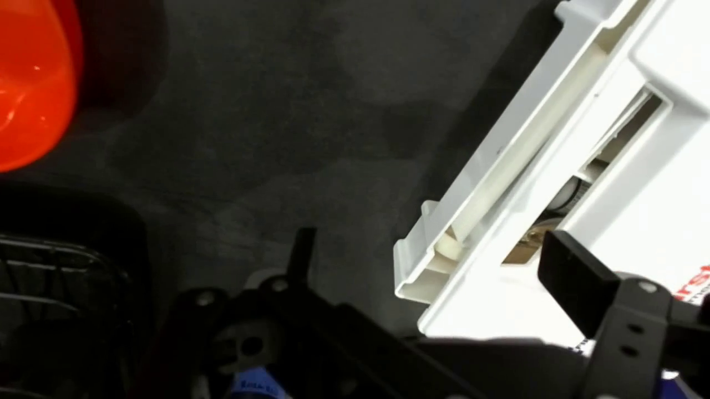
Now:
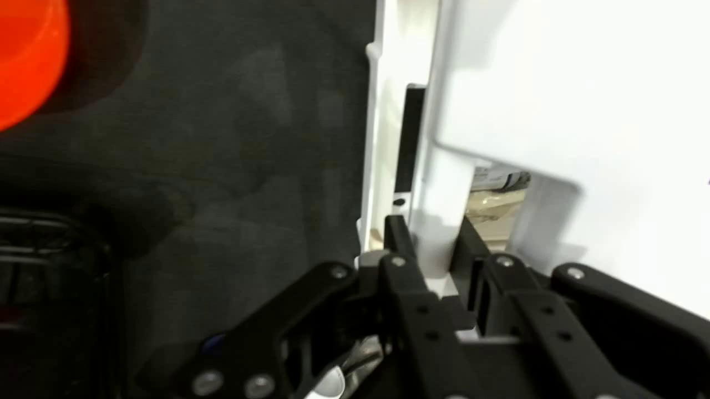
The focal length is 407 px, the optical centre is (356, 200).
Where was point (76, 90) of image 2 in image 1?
[99, 112]
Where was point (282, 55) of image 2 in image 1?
[310, 84]
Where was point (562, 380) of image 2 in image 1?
on the gripper
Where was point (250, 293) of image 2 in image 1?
hidden
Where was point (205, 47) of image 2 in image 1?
[228, 75]
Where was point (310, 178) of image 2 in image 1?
[337, 205]
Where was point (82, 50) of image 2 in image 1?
[103, 74]
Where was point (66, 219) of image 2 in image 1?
[87, 243]
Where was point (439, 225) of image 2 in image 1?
hidden
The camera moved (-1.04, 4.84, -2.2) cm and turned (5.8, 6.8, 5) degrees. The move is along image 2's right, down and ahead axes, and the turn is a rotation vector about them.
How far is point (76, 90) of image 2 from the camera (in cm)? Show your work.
Same point in image 1: (99, 112)
Lens distortion: small
With the camera's turn undone = (99, 112) rotated by (-5.8, -6.8, -5) degrees = (25, 175)
Parallax in y = 175 - 90 = 85 px
Pixels from centre = 175 - 200 = -25 px
Depth = (focal length · move down - pixels from centre · move ahead) / parallax = (407 · 4.84 - (-25) · (-2.2)) / 85 = (1969.88 - 55) / 85 = 1914.88 / 85 = 22.5 cm
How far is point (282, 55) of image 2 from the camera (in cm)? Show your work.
Same point in image 1: (310, 84)
Lens distortion: small
With the camera's turn undone = (310, 84) rotated by (-5.8, -6.8, -5) degrees = (254, 132)
Parallax in y = 132 - 55 = 77 px
Pixels from centre = 132 - 200 = -68 px
Depth = (focal length · move down - pixels from centre · move ahead) / parallax = (407 · 4.84 - (-68) · (-2.2)) / 77 = (1969.88 - 149.6) / 77 = 1820.28 / 77 = 23.6 cm
